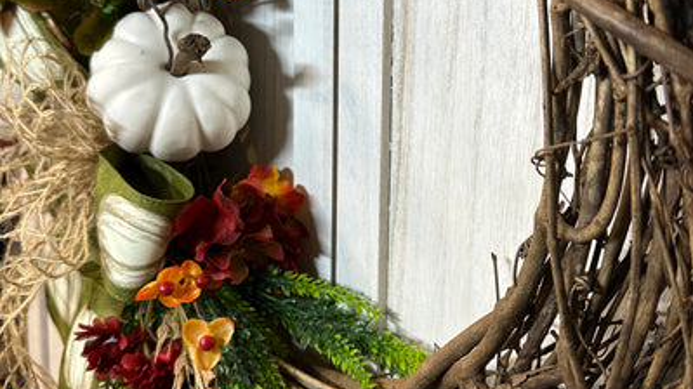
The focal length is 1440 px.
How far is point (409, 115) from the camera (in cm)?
73.5
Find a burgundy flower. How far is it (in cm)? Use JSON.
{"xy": [242, 228], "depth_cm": 72.0}
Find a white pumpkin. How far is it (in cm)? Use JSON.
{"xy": [165, 92], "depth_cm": 71.0}
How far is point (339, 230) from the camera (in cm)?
78.2
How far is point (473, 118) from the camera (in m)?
0.70
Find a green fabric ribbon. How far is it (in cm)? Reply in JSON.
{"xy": [110, 289], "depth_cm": 72.6}
